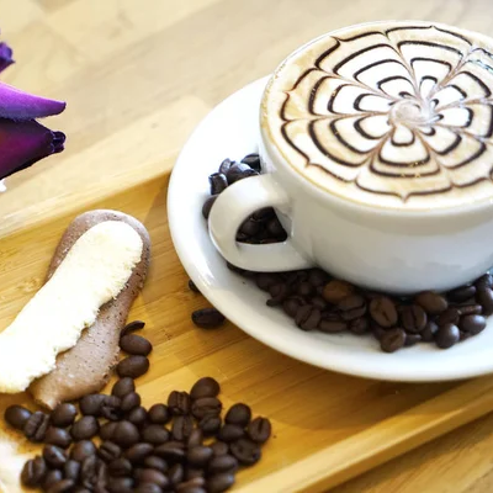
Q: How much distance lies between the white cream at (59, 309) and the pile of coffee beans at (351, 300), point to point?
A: 10.5 centimeters.
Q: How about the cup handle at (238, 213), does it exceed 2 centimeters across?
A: Yes.
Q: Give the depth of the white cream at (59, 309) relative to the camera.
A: 45.7 centimeters.
